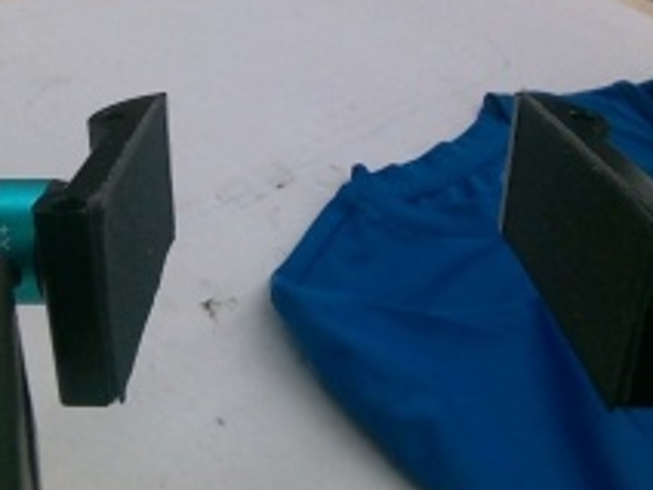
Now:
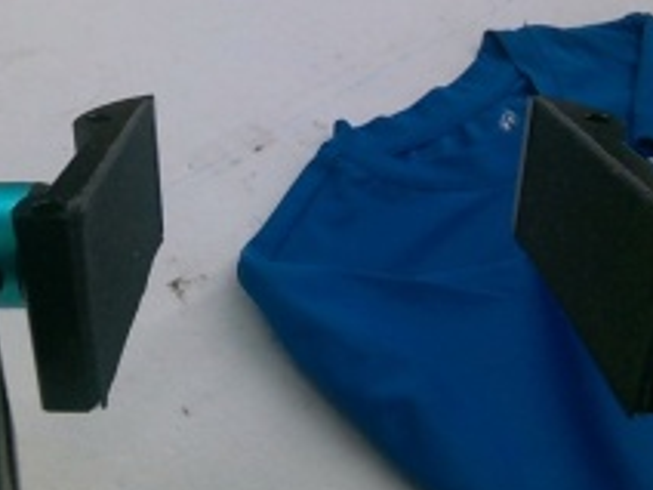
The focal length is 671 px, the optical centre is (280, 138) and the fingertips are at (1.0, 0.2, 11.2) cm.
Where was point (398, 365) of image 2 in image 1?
[419, 386]
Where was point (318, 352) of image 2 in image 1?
[344, 373]
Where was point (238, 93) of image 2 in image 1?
[261, 134]
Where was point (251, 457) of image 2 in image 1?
[281, 466]
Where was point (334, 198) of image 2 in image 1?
[353, 236]
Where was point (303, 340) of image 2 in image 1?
[330, 361]
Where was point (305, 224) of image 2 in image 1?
[329, 256]
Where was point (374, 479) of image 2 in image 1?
out of view
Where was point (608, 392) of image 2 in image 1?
[596, 398]
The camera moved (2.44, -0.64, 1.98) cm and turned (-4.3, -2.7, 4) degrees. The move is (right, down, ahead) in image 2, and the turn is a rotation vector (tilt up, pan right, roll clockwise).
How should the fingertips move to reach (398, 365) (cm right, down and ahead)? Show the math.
Match in image 1: (419, 386)
Lens distortion: small
With the camera's turn undone = (419, 386) rotated by (4.3, 2.7, -4) degrees = (464, 322)
Parallax in x = 464 - 398 = 66 px
Pixels from centre = 464 - 280 = 184 px
Depth = (focal length * move right - pixels from centre * move ahead) / parallax = (671 * 2.44 - 184 * 1.98) / 66 = (1637.24 - 364.32) / 66 = 1272.92 / 66 = 19.3 cm
Right of the camera = (x - centre x) * depth / focal length = (398 - 280) * 19.3 / 671 = 3.4 cm
Down from the camera = (y - centre y) * depth / focal length = (365 - 138) * 19.3 / 671 = 6.5 cm
From the fingertips = (right, down, depth) - fingertips = (3.4, 6.5, 19.3) - (1.0, 0.2, 11.2) = (2.4, 6.3, 8.1) cm
Between the fingers? no
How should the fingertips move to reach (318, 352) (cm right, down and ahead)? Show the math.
Match in image 1: (344, 373)
Lens distortion: small
With the camera's turn undone = (344, 373) rotated by (4.3, 2.7, -4) degrees = (389, 313)
Parallax in x = 389 - 318 = 71 px
Pixels from centre = 389 - 280 = 109 px
Depth = (focal length * move right - pixels from centre * move ahead) / parallax = (671 * 2.44 - 109 * 1.98) / 71 = (1637.24 - 215.82) / 71 = 1421.42 / 71 = 20.0 cm
Right of the camera = (x - centre x) * depth / focal length = (318 - 280) * 20.0 / 671 = 1.1 cm
Down from the camera = (y - centre y) * depth / focal length = (352 - 138) * 20.0 / 671 = 6.4 cm
From the fingertips = (right, down, depth) - fingertips = (1.1, 6.4, 20.0) - (1.0, 0.2, 11.2) = (0.1, 6.2, 8.8) cm
Between the fingers? no
